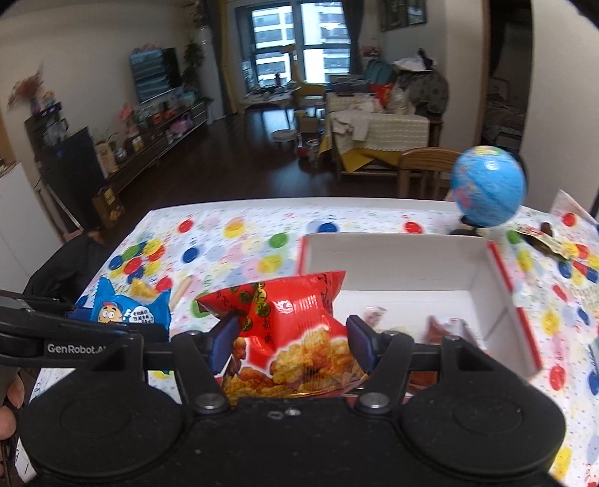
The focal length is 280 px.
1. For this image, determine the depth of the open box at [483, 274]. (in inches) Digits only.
13.7
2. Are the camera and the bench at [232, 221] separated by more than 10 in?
yes
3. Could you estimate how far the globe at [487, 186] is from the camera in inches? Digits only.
13.2
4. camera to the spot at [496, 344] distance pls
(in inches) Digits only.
11.3
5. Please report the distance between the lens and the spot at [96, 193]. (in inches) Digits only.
75.5
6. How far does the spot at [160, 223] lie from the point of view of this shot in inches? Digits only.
25.0
